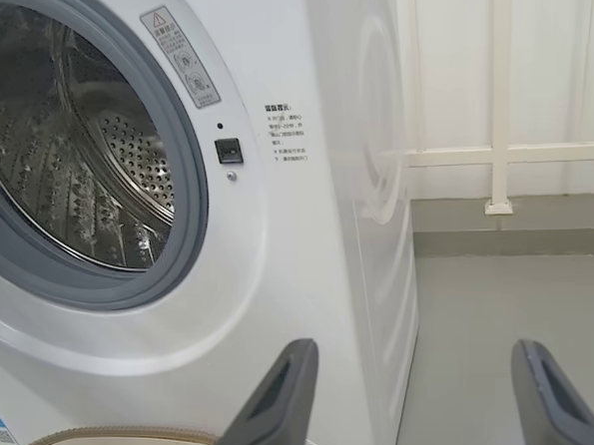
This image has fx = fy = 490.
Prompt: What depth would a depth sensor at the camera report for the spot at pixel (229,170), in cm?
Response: 46.4

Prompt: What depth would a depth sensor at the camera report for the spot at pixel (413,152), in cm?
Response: 121.4

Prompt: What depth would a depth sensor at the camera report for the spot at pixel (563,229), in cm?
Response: 106.5

